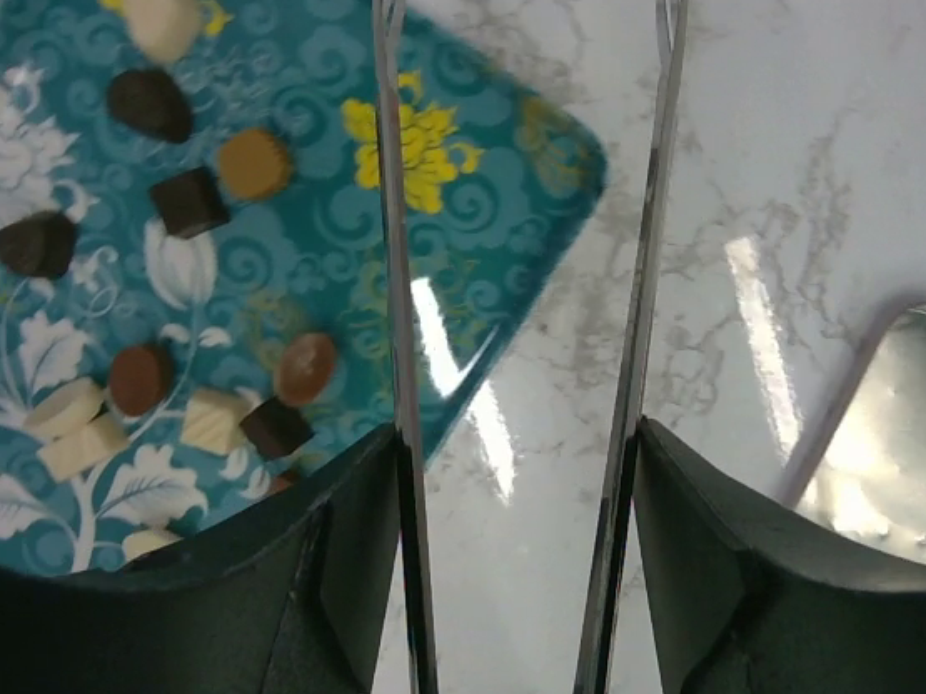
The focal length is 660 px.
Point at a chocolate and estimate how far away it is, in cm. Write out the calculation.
Location: (189, 201)
Endpoints: (159, 217), (217, 191)
Size in the image = √((217 − 159)² + (217 − 191)²) = 64 px
True size ≈ 2.8 cm
Depth = focal length × true size ÷ size in the image = 660 × 2.8 ÷ 64 = 28.9 cm
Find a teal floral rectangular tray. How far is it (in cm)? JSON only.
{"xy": [481, 167], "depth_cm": 29.7}
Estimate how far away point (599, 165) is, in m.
0.287
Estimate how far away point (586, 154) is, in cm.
29.4
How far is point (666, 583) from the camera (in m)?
0.112
